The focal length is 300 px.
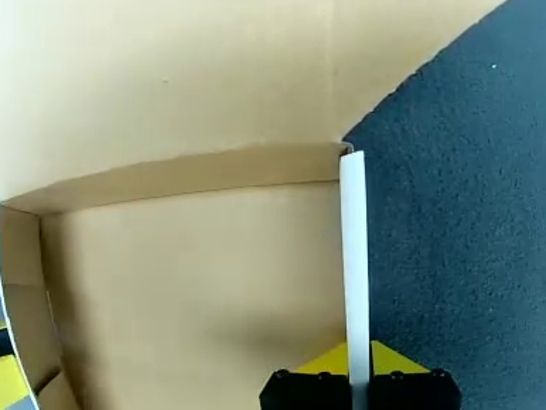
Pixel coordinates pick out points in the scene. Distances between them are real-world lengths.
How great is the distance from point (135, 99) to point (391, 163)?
115 millimetres

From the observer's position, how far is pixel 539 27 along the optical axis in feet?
0.26

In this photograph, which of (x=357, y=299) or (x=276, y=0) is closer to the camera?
(x=357, y=299)

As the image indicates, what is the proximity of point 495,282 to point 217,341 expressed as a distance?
0.11 m

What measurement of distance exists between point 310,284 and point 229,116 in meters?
0.07

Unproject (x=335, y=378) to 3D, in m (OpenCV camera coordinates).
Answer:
(0.014, 0.045, 0.068)

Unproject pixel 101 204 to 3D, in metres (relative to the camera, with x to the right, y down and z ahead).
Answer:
(-0.082, -0.002, 0.123)

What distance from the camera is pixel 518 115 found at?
0.276 feet

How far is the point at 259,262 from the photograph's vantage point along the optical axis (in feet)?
0.33

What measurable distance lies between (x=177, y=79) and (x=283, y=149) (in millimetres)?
59

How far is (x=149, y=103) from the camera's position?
0.12 meters

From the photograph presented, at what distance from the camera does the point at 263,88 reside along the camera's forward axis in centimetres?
10.6

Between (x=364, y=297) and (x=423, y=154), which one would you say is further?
(x=423, y=154)

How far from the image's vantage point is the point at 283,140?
0.340ft

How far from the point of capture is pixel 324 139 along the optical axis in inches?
3.95

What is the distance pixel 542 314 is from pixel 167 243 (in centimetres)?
15.5

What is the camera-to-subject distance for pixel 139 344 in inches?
4.62

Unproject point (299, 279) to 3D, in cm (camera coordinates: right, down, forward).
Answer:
(0.8, 2.5, 9.8)

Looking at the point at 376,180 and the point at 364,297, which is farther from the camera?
the point at 376,180

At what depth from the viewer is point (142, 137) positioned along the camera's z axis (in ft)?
0.39

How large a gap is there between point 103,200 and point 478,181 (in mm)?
156
